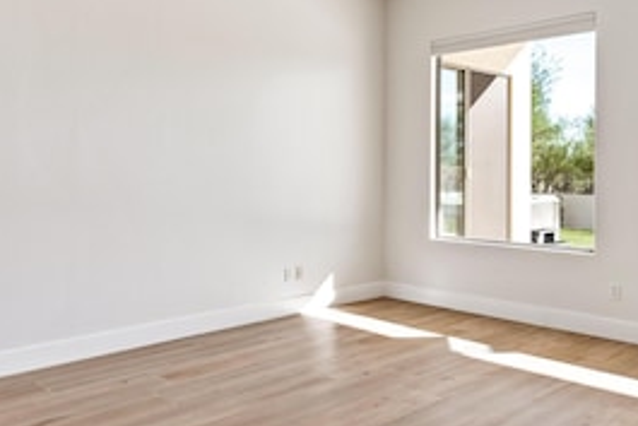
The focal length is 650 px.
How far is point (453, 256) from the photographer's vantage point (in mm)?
5472

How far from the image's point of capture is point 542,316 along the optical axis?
15.8 ft

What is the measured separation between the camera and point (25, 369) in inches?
151

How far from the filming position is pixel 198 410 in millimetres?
3260

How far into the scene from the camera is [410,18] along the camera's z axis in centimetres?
566

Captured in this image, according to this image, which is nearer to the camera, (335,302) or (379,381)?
(379,381)

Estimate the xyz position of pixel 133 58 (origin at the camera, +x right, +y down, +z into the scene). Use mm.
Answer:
(-1198, -1011, 4182)

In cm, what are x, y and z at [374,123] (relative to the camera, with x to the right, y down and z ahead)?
(51, -83, 588)

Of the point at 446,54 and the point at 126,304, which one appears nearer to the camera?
the point at 126,304

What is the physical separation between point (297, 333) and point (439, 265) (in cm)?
153

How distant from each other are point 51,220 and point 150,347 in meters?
1.05

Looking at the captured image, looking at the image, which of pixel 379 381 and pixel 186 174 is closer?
pixel 379 381

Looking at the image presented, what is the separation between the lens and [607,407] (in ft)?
10.6

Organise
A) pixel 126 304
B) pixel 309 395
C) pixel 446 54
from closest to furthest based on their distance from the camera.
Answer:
pixel 309 395 < pixel 126 304 < pixel 446 54

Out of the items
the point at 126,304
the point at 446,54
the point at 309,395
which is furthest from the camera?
the point at 446,54

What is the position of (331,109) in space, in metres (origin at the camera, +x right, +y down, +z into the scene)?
(0.11, -0.90, 5.47)

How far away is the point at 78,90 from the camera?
13.0 feet

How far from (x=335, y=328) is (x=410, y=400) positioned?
155cm

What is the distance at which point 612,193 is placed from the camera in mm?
4412

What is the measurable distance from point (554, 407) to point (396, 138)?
3188 mm

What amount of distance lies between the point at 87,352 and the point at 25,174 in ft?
3.77

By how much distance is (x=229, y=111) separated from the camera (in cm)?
473

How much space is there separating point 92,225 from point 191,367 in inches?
41.9
